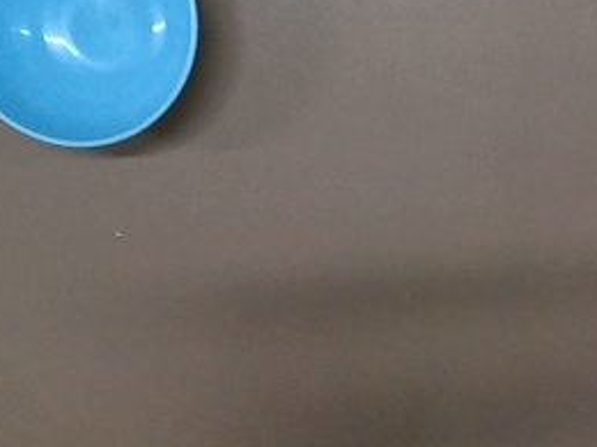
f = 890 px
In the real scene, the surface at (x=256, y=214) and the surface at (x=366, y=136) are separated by 3 inches, point to point.
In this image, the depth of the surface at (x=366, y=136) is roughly 21 inches.
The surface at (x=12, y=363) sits 23 inches from the camera.
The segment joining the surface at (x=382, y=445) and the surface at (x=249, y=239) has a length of 6 inches.
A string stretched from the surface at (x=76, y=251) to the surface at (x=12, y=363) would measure 3 inches.
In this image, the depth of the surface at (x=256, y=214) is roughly 22 inches.
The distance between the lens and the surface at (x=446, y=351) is 22 inches.
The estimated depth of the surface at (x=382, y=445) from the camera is 22 inches.
